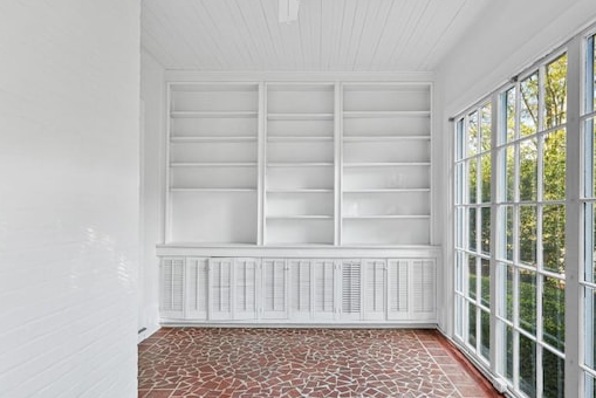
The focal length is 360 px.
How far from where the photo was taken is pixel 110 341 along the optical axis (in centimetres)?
216

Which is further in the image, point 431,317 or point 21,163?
point 431,317

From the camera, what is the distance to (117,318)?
2.23 m

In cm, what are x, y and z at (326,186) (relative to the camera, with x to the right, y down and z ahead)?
(35, -14, 427)

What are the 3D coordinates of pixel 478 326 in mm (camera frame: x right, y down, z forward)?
(1519, 1069, 2876)

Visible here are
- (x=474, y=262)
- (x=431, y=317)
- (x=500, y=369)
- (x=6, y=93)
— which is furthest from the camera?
(x=431, y=317)

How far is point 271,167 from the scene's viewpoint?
170 inches

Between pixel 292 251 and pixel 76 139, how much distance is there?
2.44 m

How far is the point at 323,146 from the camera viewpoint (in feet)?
14.1

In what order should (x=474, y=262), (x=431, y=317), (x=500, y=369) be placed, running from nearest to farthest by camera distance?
(x=500, y=369) < (x=474, y=262) < (x=431, y=317)

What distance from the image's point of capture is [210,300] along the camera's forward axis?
13.1 ft

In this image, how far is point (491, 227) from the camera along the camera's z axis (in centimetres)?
263

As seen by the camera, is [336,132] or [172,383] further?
[336,132]

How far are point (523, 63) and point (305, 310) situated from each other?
3.02 m

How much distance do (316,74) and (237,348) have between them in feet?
9.83

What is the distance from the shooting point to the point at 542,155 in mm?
2036

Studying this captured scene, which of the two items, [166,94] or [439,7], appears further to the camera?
[166,94]

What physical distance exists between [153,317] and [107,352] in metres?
1.88

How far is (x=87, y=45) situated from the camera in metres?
2.00

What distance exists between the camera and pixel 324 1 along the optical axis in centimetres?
270

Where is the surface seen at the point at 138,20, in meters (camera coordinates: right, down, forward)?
(-1.04, -1.17, 2.49)

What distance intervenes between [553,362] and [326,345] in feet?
6.44

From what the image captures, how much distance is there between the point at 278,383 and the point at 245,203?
217 centimetres
